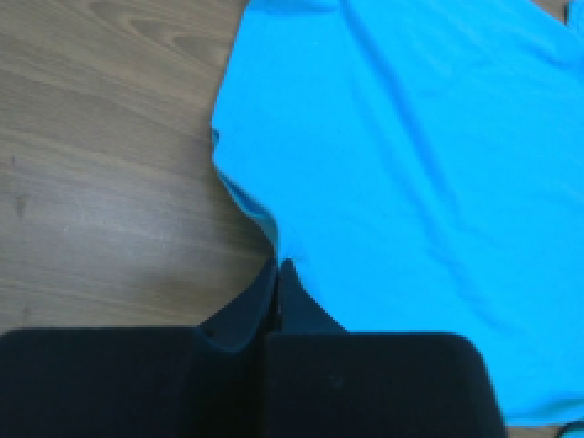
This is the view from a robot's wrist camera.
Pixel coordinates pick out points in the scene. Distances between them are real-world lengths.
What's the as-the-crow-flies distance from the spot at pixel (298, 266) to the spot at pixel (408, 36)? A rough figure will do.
22 cm
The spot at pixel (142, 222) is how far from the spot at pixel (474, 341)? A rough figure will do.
My estimate is 27 cm.
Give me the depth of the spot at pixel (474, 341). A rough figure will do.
I'd say 29 cm.
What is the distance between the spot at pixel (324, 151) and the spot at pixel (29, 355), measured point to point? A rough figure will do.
I get 24 cm.
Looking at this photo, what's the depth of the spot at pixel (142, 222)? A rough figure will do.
About 21 cm from the camera.
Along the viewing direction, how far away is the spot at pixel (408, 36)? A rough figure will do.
Its depth is about 31 cm.
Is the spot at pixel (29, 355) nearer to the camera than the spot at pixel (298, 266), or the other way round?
Closer: the spot at pixel (29, 355)
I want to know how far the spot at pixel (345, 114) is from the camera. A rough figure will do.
27 cm, roughly.
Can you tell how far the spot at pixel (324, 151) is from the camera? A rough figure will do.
I'd say 26 cm.
